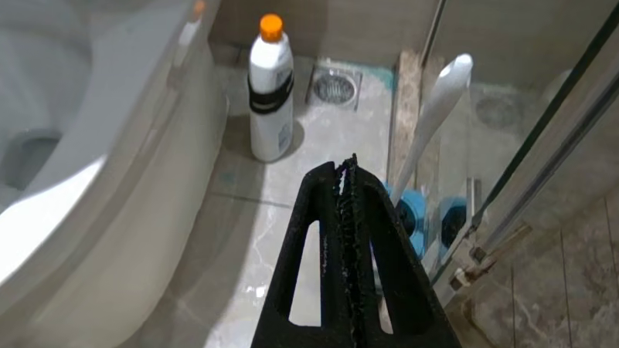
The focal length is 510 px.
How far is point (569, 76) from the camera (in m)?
0.291
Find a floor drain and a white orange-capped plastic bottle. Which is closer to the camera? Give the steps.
Floor drain: pixel (335, 82), depth ≈ 94.0 cm
White orange-capped plastic bottle: pixel (270, 62), depth ≈ 66.1 cm
Comparison: 66.1 < 94.0
Closer: white orange-capped plastic bottle
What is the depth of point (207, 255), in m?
0.741
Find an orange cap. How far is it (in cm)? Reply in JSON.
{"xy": [270, 27], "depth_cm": 63.9}
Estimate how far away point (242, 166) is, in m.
0.827
